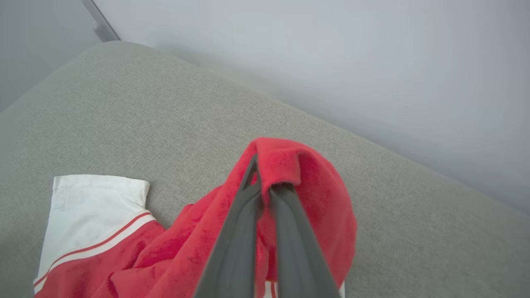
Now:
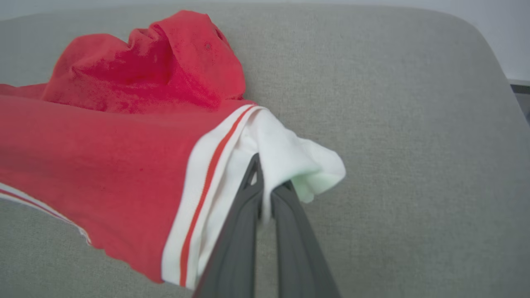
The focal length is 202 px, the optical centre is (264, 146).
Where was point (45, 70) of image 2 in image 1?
[137, 170]
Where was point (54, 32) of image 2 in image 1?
[161, 103]
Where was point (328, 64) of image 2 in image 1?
out of view
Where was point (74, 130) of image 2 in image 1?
out of view
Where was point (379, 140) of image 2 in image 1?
out of view
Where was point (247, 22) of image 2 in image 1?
[403, 226]
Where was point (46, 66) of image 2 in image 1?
[140, 164]
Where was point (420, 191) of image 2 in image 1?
out of view
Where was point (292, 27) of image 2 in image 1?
[463, 267]
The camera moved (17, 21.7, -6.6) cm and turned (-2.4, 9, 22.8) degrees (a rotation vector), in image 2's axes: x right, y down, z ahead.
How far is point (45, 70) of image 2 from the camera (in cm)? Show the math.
Same point in image 1: (137, 170)
Lens distortion: too large to triangulate
Estimated depth ≈ 30.8 cm
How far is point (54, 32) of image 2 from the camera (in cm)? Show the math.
Same point in image 1: (161, 103)
Lens distortion: too large to triangulate
Estimated depth ≈ 36.4 cm
